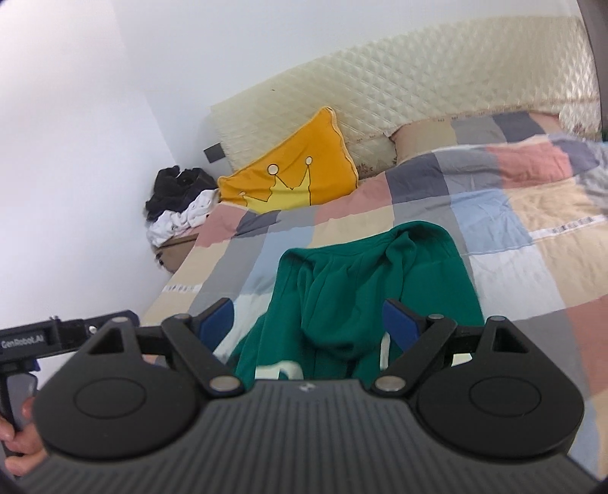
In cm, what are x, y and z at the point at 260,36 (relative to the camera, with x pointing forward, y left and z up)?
(105.6, 22.4, 92.0)

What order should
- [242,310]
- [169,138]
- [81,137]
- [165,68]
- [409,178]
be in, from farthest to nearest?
[169,138], [165,68], [81,137], [409,178], [242,310]

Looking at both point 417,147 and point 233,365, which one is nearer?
point 233,365

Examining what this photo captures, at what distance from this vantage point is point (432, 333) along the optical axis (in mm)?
78

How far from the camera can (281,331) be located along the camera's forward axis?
1.578ft

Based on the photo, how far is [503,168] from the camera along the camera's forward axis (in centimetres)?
63.7

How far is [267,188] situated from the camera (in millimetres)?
1133

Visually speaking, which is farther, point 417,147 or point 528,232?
point 417,147

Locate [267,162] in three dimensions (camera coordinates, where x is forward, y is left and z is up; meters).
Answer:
(1.164, 0.173, 0.308)

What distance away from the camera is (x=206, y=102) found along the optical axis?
1323mm

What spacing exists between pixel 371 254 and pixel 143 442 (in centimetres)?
51.9

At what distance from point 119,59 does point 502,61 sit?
197.2cm

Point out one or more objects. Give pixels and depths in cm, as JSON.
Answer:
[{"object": "quilted headboard", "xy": [437, 84], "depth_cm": 87.8}, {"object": "yellow crown cushion", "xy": [292, 174], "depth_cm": 109.0}]

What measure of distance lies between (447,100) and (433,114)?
82mm

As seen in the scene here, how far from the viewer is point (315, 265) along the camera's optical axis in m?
0.577

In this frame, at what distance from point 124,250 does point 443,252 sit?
141.8 cm

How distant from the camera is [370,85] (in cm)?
97.6

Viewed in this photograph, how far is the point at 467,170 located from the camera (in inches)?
27.48
